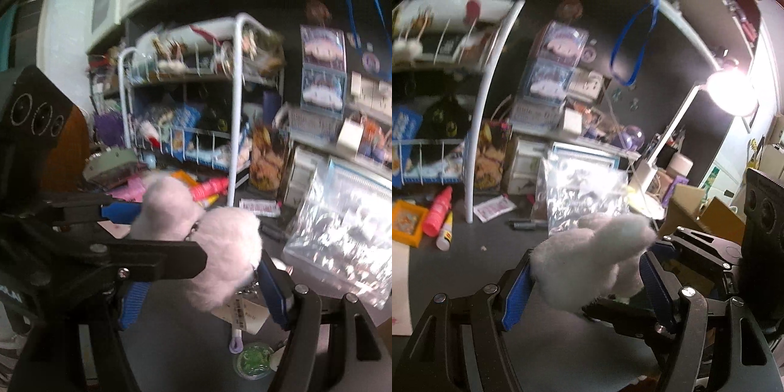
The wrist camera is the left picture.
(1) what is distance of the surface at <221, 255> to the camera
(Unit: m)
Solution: around 0.088 m
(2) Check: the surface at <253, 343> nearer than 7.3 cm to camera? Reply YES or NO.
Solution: NO
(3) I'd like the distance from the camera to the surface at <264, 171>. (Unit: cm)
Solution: around 37.6 cm
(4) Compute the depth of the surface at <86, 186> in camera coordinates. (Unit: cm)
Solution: around 37.5 cm
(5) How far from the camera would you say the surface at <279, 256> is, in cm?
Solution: around 25.6 cm
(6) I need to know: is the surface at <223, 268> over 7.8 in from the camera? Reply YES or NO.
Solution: NO
